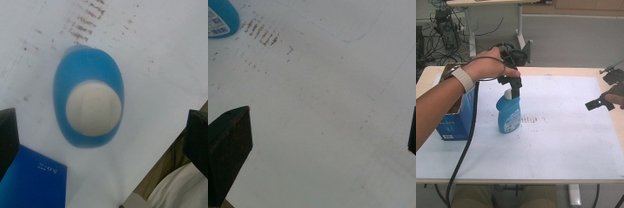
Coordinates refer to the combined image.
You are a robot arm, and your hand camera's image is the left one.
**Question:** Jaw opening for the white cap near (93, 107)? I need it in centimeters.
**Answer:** roughly 3.2 cm

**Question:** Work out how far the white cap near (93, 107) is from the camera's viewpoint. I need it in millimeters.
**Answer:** About 100 mm.

